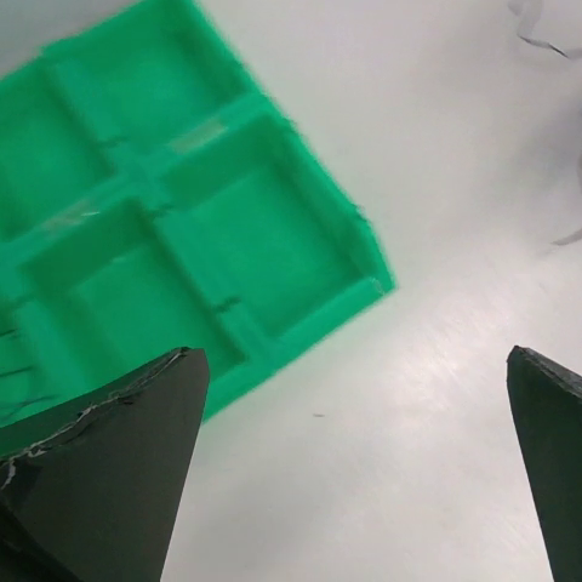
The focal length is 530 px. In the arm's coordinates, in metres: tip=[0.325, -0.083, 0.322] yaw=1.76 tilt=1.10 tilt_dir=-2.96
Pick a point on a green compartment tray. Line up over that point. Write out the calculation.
Green compartment tray: at (102, 218)
Going straight down, the gripper lands at: (351, 396)
Gap right in the picture ≈ -0.190 m
Gap up in the picture ≈ 0.128 m
Picture right, in the arm's axes = (cos(yaw), sin(yaw)) = (cos(1.76), sin(1.76)) = (-0.188, 0.982)
Picture up, in the arm's axes = (-sin(yaw), cos(yaw)) = (-0.982, -0.188)
Move = gap right × picture right + gap up × picture up = -0.190 × (-0.188, 0.982) + 0.128 × (-0.982, -0.188) = (-0.090, -0.211) m
Target = tip + move = (0.325, -0.083) + (-0.090, -0.211) = (0.235, -0.294) m
Length of the move = √((-0.090)² + (-0.211)²) = 0.229 m
Lined up before the move (within 0.02 m)? 0.229 ≥ 0.02, so no
